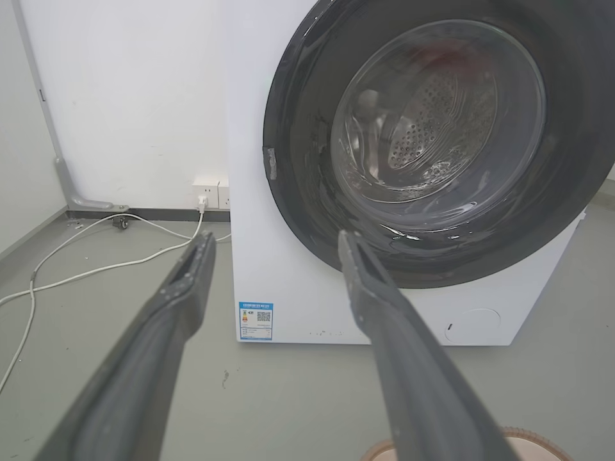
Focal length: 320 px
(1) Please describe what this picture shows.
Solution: The picture shows two gripper fingers in front of a white front-loading washing machine with a dark round door, standing on a grey floor near a white wall with a power outlet and a white cable.
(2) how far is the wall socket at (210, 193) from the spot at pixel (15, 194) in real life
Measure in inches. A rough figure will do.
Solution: 24
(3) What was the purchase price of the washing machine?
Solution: The purchase price cannot be determined from the photo.
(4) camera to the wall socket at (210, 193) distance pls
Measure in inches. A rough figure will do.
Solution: 47
